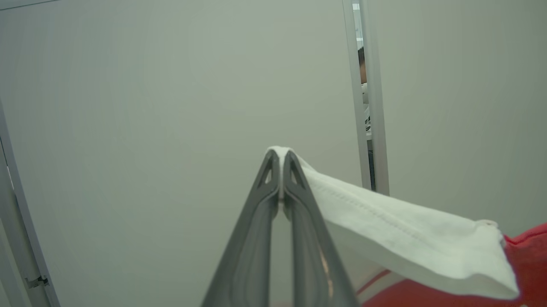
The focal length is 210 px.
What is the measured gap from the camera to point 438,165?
63.9 centimetres

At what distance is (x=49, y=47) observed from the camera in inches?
20.94

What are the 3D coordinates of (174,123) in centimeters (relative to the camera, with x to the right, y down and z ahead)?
(-27.5, -6.6, 57.6)

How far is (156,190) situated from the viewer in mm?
583

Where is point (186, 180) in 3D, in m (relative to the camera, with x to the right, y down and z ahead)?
(-0.249, 0.096, 0.589)

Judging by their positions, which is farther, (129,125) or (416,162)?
(416,162)

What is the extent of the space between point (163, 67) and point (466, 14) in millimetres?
917

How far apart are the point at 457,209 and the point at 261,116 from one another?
698mm

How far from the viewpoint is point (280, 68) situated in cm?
59.0

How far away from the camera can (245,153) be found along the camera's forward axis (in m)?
0.598

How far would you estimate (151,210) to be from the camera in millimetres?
585

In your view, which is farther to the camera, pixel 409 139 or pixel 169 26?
pixel 409 139

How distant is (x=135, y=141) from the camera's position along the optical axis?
569mm

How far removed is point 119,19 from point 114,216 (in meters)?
0.548

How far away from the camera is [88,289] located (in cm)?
58.5

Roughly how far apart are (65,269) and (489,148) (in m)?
1.367

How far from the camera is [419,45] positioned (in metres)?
0.606

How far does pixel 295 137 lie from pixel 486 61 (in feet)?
2.155

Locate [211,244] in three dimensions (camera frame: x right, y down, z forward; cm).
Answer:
(-18.4, 28.8, 60.7)

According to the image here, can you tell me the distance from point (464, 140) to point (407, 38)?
369 millimetres

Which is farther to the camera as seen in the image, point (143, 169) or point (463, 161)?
point (463, 161)
